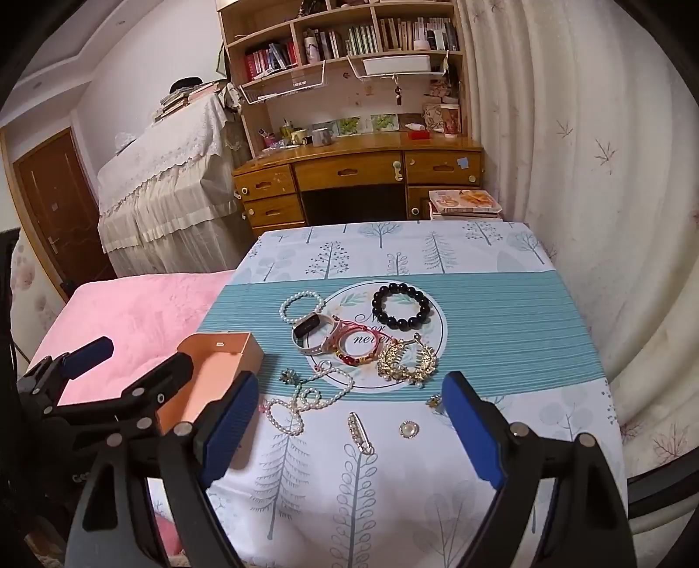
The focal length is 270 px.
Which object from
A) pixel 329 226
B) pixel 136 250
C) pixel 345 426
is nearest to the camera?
pixel 345 426

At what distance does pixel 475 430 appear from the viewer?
8.2 centimetres

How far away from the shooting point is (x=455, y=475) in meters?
0.214

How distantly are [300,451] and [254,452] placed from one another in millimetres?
59

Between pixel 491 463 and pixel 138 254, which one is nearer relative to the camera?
pixel 491 463

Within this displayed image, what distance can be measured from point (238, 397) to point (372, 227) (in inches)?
21.47

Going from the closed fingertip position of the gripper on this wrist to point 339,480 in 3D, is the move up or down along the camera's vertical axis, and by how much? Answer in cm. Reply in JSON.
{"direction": "down", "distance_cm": 15.0}

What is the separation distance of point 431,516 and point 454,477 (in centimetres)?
4.7

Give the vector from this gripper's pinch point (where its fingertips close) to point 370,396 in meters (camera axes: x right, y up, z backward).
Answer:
(0.022, -0.077, -0.173)

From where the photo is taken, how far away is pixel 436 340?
34.4 cm

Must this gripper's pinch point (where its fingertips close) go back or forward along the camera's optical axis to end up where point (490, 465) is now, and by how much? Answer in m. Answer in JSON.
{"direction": "back", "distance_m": 0.062}

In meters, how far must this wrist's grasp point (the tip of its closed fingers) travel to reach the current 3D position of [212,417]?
0.071

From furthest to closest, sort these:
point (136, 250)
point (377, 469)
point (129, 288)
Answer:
point (136, 250)
point (129, 288)
point (377, 469)

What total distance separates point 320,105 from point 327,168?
24.92 inches

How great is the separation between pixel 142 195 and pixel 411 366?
73.19 inches

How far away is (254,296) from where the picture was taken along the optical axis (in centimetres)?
48.1

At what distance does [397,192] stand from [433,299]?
92.6cm

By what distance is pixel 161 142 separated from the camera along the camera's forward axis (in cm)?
111.6

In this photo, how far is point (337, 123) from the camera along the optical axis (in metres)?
1.365

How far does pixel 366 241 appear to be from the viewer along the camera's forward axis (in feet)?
1.811

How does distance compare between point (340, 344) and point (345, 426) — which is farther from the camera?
point (340, 344)

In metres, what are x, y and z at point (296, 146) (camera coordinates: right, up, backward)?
(-0.301, 0.866, -1.299)

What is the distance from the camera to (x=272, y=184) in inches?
45.87

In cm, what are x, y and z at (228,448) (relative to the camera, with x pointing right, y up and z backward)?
(-4.5, -5.4, -8.0)

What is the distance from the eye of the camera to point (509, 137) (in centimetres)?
69.1

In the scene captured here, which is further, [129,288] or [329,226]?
[129,288]

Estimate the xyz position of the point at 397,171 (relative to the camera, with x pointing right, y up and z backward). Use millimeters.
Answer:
(202, 553, -1035)
